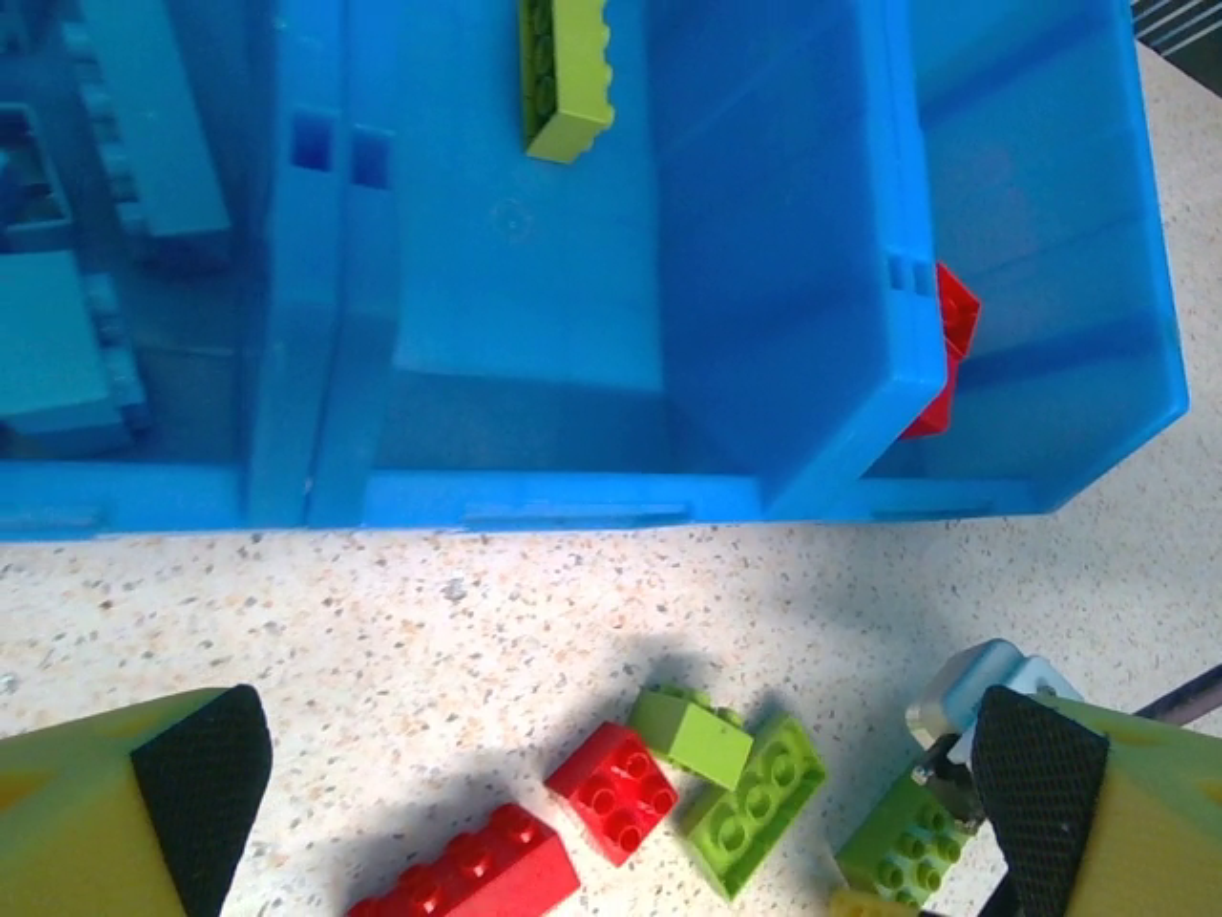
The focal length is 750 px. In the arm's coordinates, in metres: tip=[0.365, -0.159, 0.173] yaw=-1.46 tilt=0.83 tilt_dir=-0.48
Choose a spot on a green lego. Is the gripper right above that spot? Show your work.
Green lego: pixel (568, 79)
Spot straight below the gripper: (355, 650)
Gap right in the picture ≈ 0.051 m
Gap up in the picture ≈ 0.193 m
Picture right, in the arm's axes = (cos(yaw), sin(yaw)) = (cos(-1.46), sin(-1.46)) = (0.111, -0.994)
Picture up, in the arm's axes = (-sin(yaw), cos(yaw)) = (0.994, 0.111)
Move = gap right · picture right + gap up · picture up = 0.051 · (0.111, -0.994) + 0.193 · (0.994, 0.111) = (0.198, -0.029) m
New position = tip + move = (0.365, -0.159) + (0.198, -0.029) = (0.563, -0.188) m
Distance to move = √(0.198² + (-0.029)²) = 0.200 m
Lined up (within 0.02 m)? 0.200 ≥ 0.02, so no
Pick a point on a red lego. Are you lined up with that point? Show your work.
Red lego: pixel (615, 788)
Spot straight below the gripper: (355, 650)
Gap right in the picture ≈ 0.082 m
Gap up in the picture ≈ -0.045 m
Picture right, in the arm's axes = (cos(yaw), sin(yaw)) = (cos(-1.46), sin(-1.46)) = (0.111, -0.994)
Picture up, in the arm's axes = (-sin(yaw), cos(yaw)) = (0.994, 0.111)
Move = gap right · picture right + gap up · picture up = 0.082 · (0.111, -0.994) + (-0.045) · (0.994, 0.111) = (-0.036, -0.087) m
New position = tip + move = (0.365, -0.159) + (-0.036, -0.087) = (0.329, -0.246) m
Distance to move = √((-0.036)² + (-0.087)²) = 0.094 m
Lined up (within 0.02 m)? 0.094 ≥ 0.02, so no
